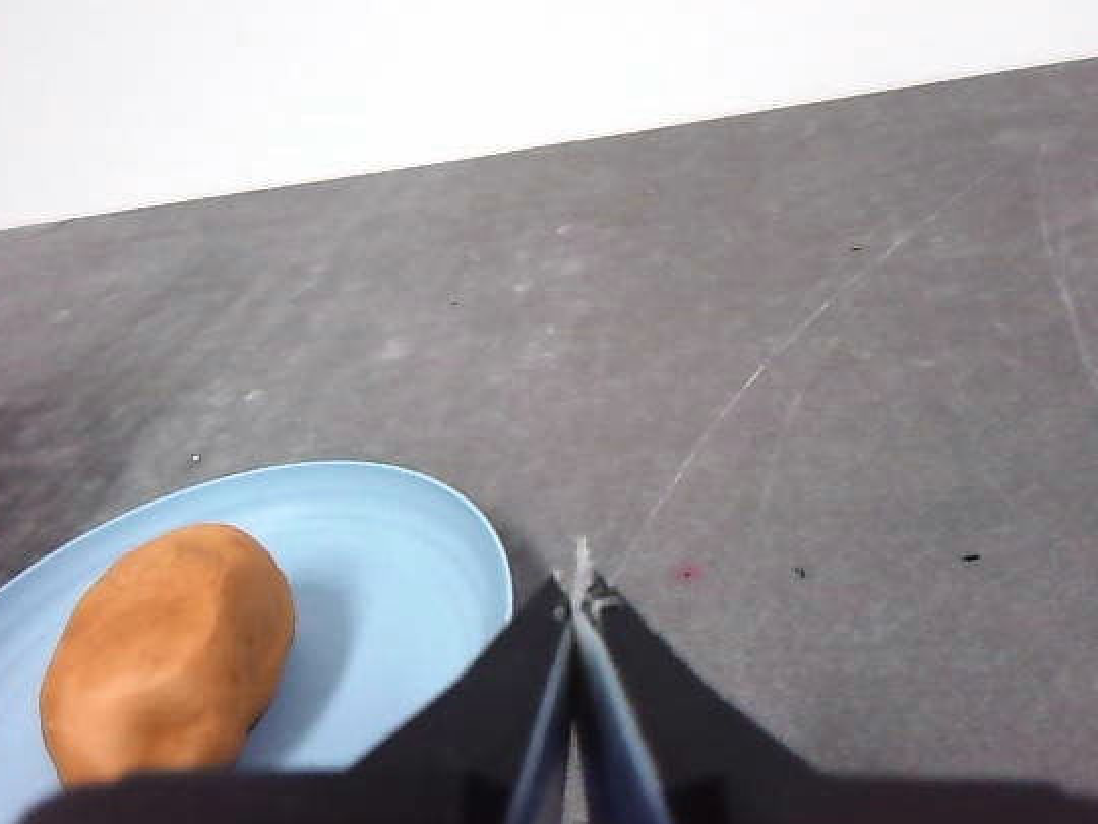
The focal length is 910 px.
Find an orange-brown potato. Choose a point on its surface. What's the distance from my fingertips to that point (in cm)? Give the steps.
Where the fingertips would meet: pixel (576, 595), depth ~ 13.4 cm
Orange-brown potato: pixel (169, 654), depth ~ 24.1 cm
Forward = object depth - fingertip depth = 24.1 - 13.4 = 10.7 cm
Right of the fingertips ~ -10.7 cm
Down from the fingertips ~ 3.6 cm
Straight-line distance = sqrt(forward**2 + right**2 + down**2) = sqrt(10.7**2 + (-10.7)**2 + 3.6**2) = 15.6 cm
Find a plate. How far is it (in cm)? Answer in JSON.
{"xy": [391, 562], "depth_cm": 33.5}
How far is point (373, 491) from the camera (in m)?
0.354
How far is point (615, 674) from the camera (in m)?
0.097
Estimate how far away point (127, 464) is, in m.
0.440
